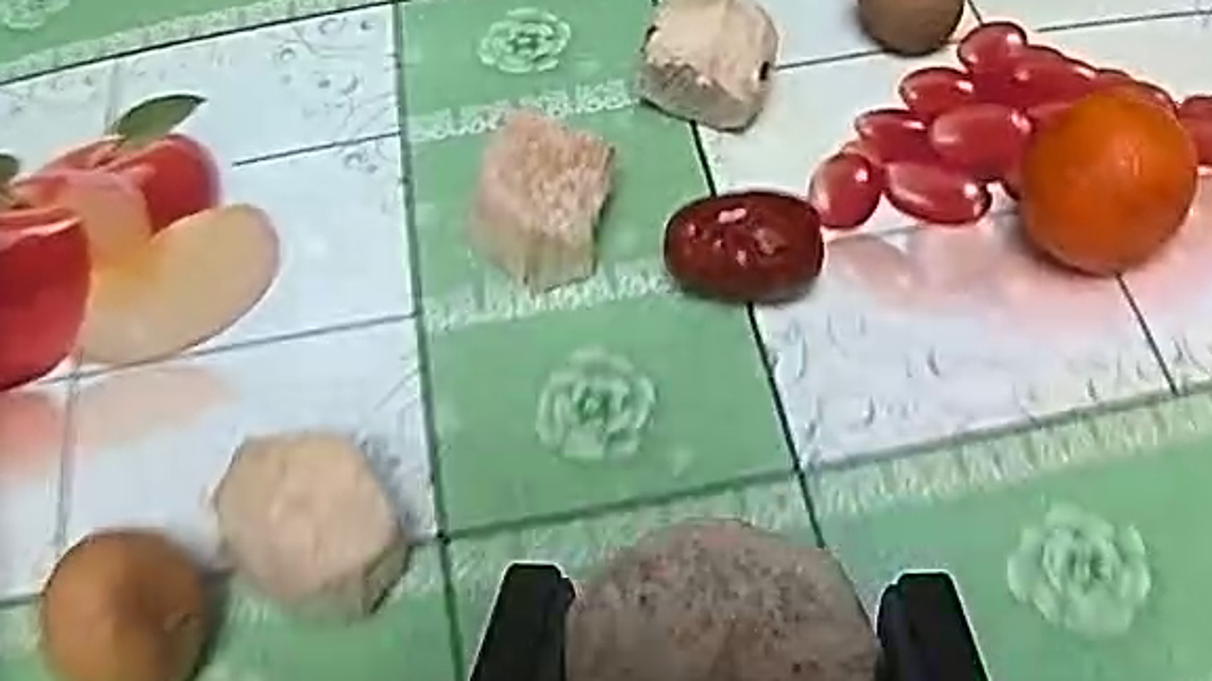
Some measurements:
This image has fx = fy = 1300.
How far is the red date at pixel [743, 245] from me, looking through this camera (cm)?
The red date at pixel [743, 245] sits about 22.2 centimetres away.

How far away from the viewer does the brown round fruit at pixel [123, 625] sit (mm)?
Roughly 170 millimetres from the viewpoint.

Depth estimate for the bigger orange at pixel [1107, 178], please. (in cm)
Estimated at 21.5 centimetres.

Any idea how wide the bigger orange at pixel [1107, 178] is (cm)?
roughly 3.4 centimetres

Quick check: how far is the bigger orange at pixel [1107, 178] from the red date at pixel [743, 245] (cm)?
Best guess: 6.4 centimetres.

